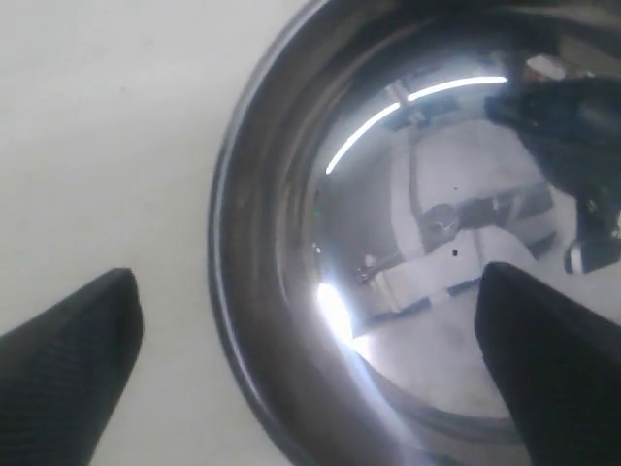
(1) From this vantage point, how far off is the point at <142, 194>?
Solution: From the lens, the point at <142, 194> is about 0.176 m away.
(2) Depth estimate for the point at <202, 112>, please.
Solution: From the lens, the point at <202, 112> is about 0.179 m away.
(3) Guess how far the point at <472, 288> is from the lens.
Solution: Along the camera's viewing axis, the point at <472, 288> is 0.166 m out.
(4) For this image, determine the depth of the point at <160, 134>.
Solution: The point at <160, 134> lies at roughly 0.178 m from the camera.
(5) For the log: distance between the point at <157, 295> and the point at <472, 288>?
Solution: Straight-line distance, the point at <157, 295> to the point at <472, 288>: 0.112 m.
